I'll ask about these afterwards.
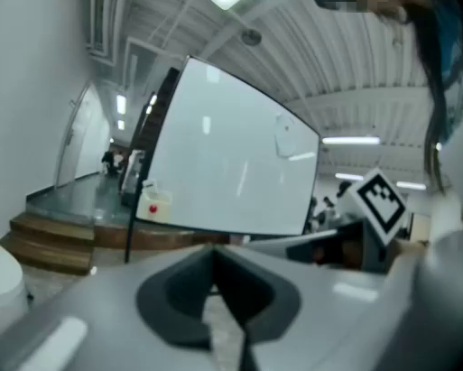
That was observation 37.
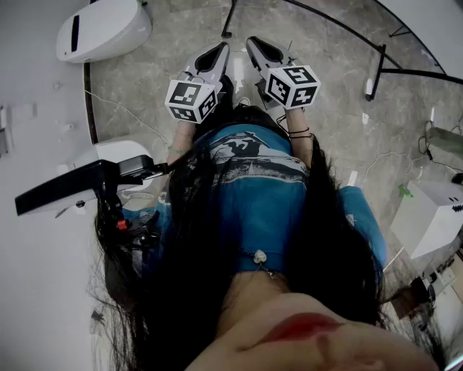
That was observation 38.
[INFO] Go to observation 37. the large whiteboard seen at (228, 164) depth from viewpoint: 71 cm
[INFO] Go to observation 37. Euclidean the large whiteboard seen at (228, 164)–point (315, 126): 312 cm
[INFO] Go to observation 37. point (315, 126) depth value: 279 cm
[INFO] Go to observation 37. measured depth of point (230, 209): 74 cm
